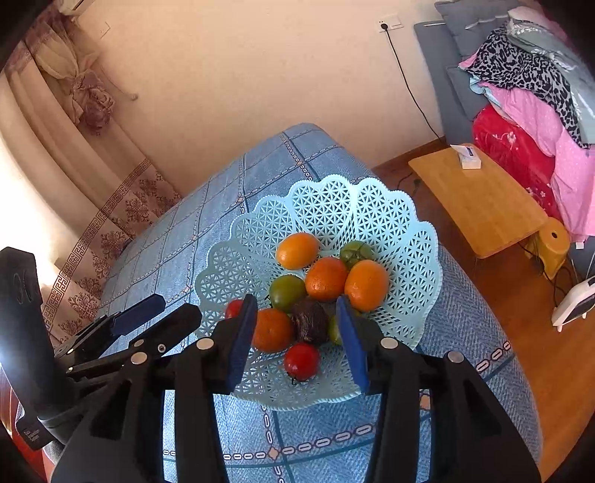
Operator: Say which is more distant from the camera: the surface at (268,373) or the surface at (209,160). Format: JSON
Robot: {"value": "surface at (209,160)"}
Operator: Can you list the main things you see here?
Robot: Fruit basket, blue cloth, curtain, small wooden table, piled clothes, black gripper
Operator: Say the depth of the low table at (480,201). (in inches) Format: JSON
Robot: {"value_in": 24.3}
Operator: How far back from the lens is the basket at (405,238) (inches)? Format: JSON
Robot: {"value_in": 6.9}
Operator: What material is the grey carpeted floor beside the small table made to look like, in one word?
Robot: Wood
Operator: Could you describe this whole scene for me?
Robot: A black gripper reaches toward a light blue, lacy-looking basket holding assorted fruits and vegetables, set on a surface covered with a blue patterned cloth. A patterned curtain hangs on the left against a pale wall. On the right, a small wooden table stands on the wooden floor near a heap of clothes and fabrics.
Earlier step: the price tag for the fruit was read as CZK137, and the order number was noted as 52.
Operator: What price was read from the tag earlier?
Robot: The price read from the tag was CZK137.
